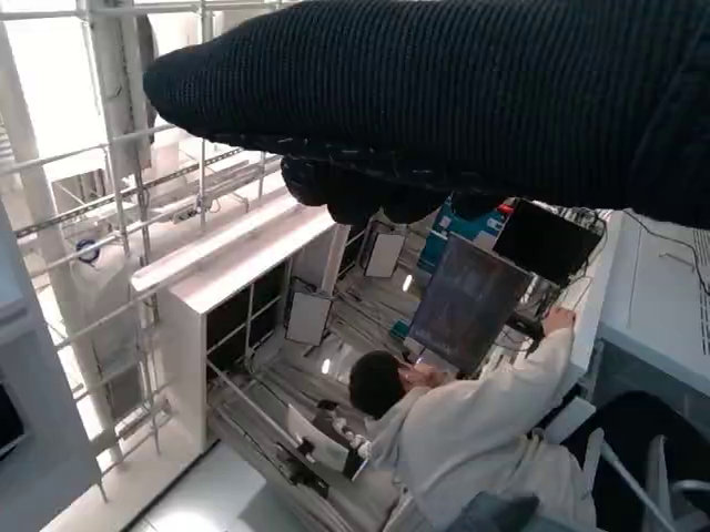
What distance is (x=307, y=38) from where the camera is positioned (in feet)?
0.226

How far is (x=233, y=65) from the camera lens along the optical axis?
75mm

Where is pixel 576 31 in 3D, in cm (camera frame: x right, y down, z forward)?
(2.7, -2.8, 5.4)

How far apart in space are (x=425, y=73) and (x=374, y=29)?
10 mm

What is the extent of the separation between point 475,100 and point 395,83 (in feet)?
0.039

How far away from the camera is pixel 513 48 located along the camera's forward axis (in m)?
0.058

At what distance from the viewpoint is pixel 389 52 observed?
0.208 ft

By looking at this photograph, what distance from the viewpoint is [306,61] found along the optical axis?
6.9cm

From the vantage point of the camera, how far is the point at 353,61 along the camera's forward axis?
0.066 meters

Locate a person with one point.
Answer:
(477, 433)

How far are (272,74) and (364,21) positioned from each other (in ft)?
0.057

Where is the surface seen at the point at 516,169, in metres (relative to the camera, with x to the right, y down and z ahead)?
(0.023, -0.013, 0.063)

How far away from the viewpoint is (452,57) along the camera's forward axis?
0.198 feet

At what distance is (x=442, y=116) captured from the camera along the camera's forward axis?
6.3cm
